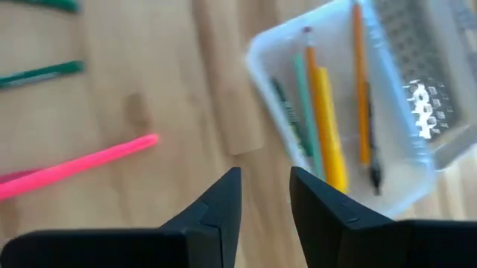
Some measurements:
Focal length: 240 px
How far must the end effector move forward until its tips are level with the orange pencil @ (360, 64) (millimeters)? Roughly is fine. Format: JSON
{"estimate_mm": 183}
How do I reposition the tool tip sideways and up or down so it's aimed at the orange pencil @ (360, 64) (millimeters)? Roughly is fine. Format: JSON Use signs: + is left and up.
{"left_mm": -120, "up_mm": 34}
